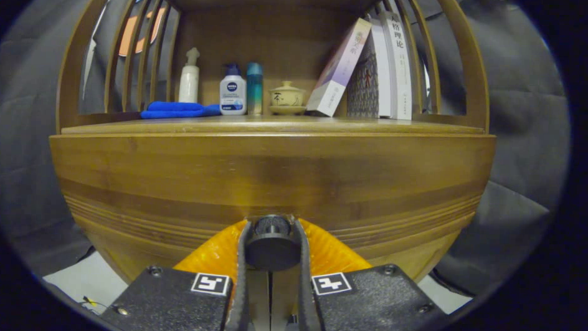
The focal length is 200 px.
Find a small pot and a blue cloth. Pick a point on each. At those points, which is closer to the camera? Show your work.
Small pot: at (285, 95), depth ≈ 40.1 cm
Blue cloth: at (161, 109), depth ≈ 33.4 cm
Comparison: 33.4 < 40.1
Answer: blue cloth
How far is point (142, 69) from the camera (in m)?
0.310
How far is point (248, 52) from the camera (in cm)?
45.6
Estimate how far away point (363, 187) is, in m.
0.140
